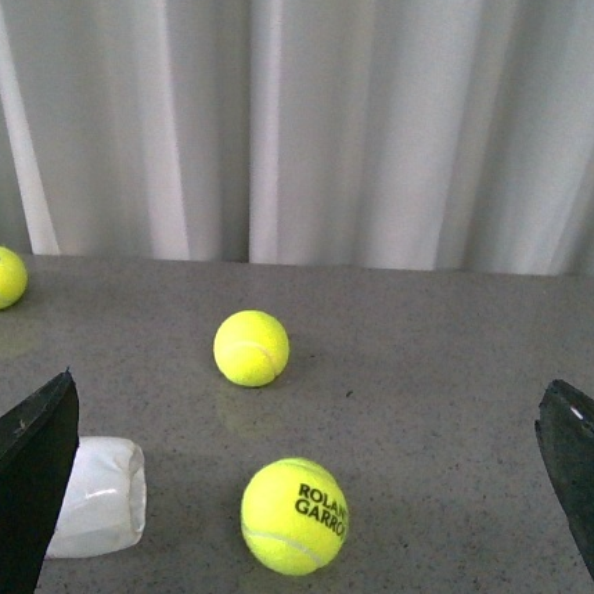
Along the gripper's pointing direction, the ball at column 295, row 511 lies ahead of the fingertips by 0.134 metres.
